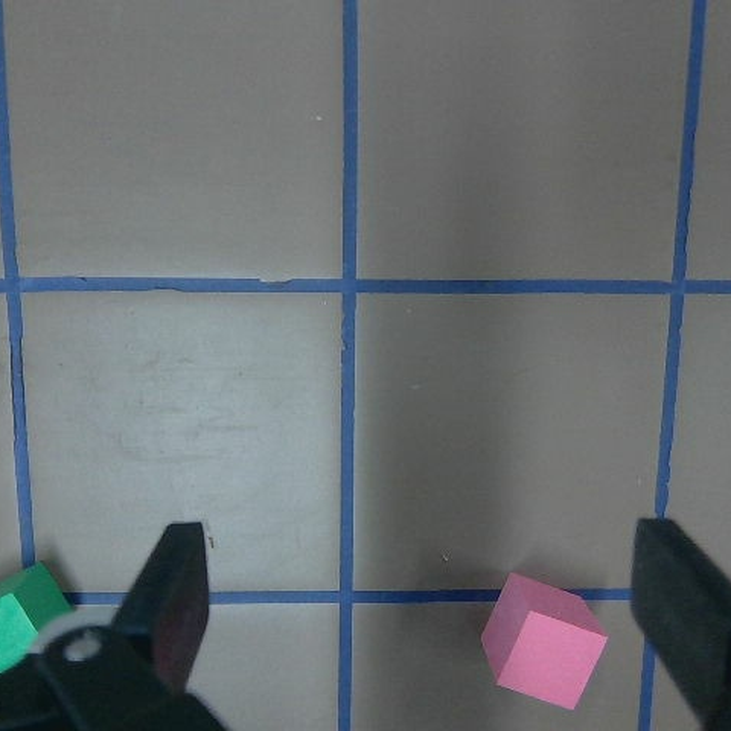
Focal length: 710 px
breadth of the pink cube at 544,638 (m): 0.08
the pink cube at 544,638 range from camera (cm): 49
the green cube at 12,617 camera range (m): 0.49
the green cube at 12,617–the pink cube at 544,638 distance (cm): 36
